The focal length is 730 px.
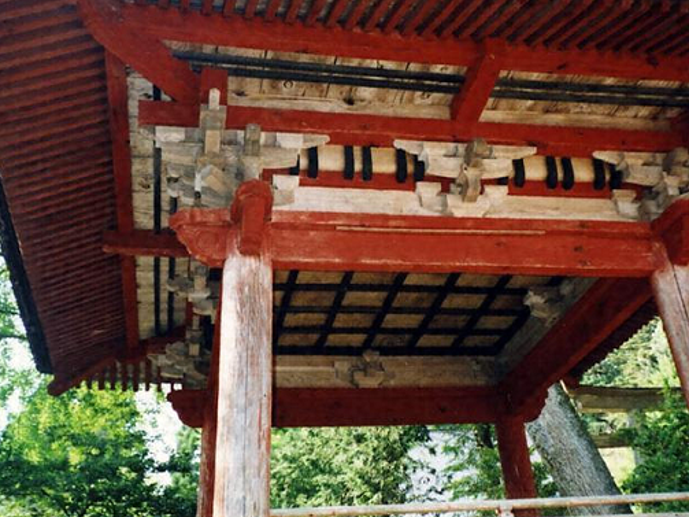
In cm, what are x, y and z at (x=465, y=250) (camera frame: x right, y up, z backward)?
(98, 7, -593)

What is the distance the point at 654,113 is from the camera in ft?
21.7

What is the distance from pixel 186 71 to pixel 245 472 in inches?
114

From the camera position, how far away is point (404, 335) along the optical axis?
9.05 m

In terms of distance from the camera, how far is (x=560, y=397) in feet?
42.3

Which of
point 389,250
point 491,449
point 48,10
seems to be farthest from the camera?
point 491,449

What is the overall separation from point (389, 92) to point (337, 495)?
40.1ft

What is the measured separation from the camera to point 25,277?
23.2 ft

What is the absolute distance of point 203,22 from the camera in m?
5.13

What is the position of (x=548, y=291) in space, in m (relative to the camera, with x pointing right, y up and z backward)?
(2.32, -0.37, -8.21)

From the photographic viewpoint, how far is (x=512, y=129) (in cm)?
629

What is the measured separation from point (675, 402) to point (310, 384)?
6.53 metres

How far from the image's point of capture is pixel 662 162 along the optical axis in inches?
258

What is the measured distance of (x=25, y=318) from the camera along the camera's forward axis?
25.1 ft

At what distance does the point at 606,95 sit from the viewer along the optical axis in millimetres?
6315

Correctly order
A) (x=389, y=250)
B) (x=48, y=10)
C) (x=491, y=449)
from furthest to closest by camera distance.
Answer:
1. (x=491, y=449)
2. (x=389, y=250)
3. (x=48, y=10)

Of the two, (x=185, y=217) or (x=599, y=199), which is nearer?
(x=185, y=217)

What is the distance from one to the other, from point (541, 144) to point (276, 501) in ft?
46.0

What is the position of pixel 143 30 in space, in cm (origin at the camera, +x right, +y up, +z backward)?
(-137, 154, -510)

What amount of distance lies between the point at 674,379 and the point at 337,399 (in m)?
10.8

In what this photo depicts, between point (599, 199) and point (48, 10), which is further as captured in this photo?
point (599, 199)

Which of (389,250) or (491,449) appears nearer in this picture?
(389,250)

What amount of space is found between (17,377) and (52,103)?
45.1 feet
